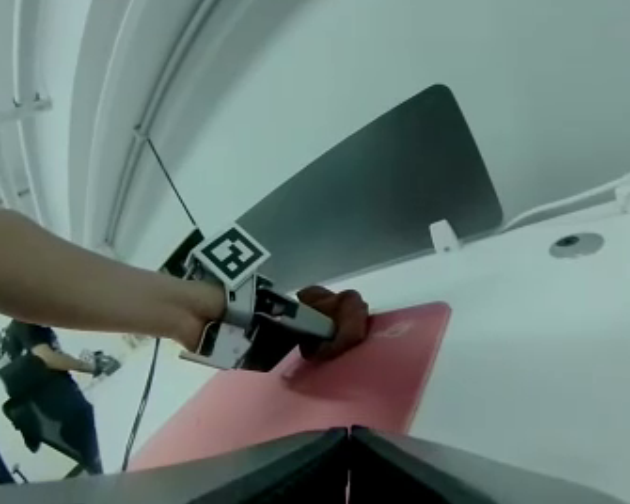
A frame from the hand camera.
Q: Depth estimate for the surface at column 111, row 183, please.
A: 164.5cm
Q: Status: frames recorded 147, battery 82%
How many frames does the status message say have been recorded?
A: It says 147 frames have been recorded.
Q: depth of the point at column 339, row 318
A: 35.2cm
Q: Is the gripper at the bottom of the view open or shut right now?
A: The gripper looks closed, with its tips meeting.
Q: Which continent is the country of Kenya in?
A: Kenya is in Africa.
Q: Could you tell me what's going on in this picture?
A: An arm wearing a device with a black-and-white square marker reaches over a flat red surface on a white table, with a dark panel behind it and another person in the background.
Q: From the camera, how far is the surface at column 405, row 198?
A: 46.2cm
Q: How much distance separates the camera from the surface at column 226, row 170?
A: 109.4cm
